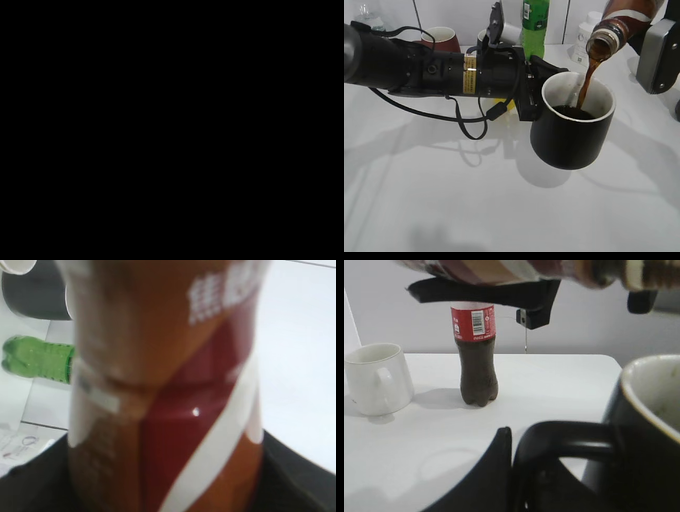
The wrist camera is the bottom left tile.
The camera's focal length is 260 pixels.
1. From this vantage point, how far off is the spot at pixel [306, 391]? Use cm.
53.5
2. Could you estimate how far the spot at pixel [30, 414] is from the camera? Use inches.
16.9
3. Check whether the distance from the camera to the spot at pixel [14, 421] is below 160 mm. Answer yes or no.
no
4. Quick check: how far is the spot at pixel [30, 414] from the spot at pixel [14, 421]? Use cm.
3.3
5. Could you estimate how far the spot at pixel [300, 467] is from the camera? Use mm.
72
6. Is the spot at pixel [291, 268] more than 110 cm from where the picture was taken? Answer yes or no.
no
